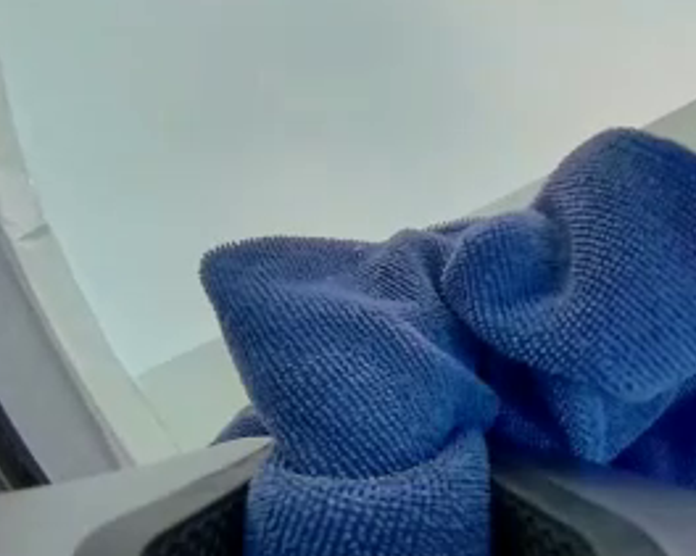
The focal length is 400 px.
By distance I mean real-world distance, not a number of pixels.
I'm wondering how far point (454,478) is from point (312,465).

2.7 centimeters

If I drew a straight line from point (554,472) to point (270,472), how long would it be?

5.8 centimeters

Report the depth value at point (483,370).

8.9 centimeters

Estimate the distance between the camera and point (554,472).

7.3 centimeters

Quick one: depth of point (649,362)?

6.5 centimeters

